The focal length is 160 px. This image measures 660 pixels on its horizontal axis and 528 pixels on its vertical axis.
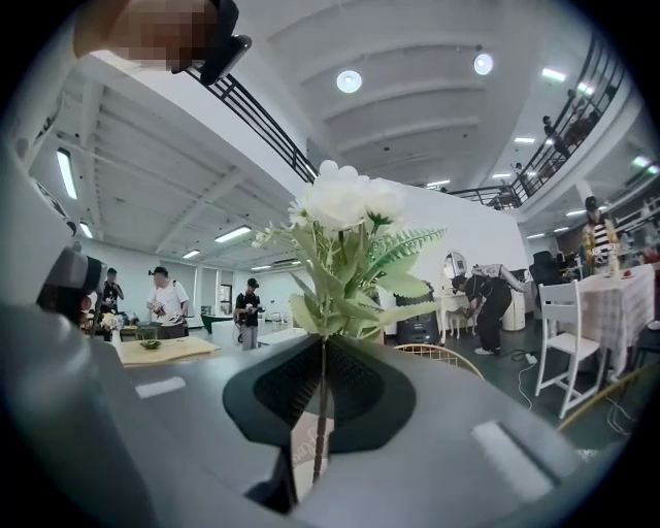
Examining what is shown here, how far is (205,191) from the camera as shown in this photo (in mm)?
1959

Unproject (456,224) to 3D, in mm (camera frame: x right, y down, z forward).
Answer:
(2543, -695, 2532)

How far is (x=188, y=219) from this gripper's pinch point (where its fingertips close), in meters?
3.466

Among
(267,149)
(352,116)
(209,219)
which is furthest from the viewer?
(352,116)

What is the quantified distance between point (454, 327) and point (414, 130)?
19.684 ft

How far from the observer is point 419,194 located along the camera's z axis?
2936mm

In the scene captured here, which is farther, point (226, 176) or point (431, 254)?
point (431, 254)

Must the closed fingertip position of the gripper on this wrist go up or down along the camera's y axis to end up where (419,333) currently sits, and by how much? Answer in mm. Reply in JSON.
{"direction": "down", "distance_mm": 997}

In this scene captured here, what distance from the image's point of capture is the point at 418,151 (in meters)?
4.912

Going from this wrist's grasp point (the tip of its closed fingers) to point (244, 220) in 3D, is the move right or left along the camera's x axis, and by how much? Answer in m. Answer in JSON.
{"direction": "left", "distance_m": 1.685}

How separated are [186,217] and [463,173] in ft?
33.312

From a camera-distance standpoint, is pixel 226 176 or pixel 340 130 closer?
pixel 226 176

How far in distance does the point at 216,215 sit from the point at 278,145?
180.1 cm

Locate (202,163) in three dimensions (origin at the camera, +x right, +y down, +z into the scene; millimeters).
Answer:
(-1587, -1217, 1465)

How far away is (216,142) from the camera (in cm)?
108.5

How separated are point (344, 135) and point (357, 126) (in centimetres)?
56.1

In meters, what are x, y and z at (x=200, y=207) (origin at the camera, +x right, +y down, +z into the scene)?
(-2.057, -0.834, 2.035)

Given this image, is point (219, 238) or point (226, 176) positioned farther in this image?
point (219, 238)

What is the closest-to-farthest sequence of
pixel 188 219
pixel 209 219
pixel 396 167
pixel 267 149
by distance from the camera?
pixel 267 149 → pixel 188 219 → pixel 209 219 → pixel 396 167

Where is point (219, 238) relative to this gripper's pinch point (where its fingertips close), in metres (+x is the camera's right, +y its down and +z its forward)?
(-2.418, -0.514, 2.942)

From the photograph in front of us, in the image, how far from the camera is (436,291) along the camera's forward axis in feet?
8.140

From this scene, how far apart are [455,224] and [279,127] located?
12.244 feet

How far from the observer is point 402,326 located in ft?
6.624

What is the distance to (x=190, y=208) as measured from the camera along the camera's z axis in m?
2.235

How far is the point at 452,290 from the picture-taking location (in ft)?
7.639

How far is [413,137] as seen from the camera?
14.389 ft

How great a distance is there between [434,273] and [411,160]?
5481 mm
